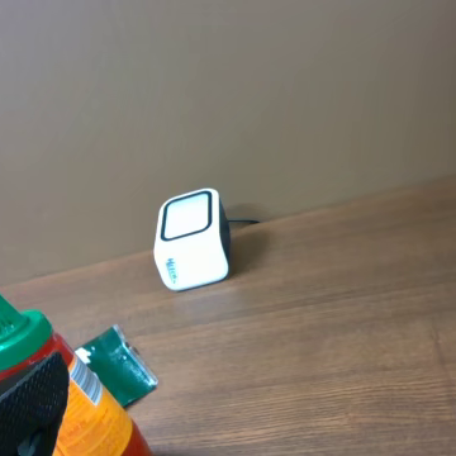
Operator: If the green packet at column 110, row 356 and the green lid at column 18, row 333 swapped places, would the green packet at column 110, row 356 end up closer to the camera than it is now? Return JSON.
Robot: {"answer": "yes"}
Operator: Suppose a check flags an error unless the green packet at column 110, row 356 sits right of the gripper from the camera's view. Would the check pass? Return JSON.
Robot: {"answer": "no"}
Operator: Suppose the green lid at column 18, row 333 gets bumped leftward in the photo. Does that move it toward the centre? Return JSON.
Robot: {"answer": "no"}
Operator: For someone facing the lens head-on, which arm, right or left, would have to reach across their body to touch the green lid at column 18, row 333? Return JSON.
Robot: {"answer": "left"}
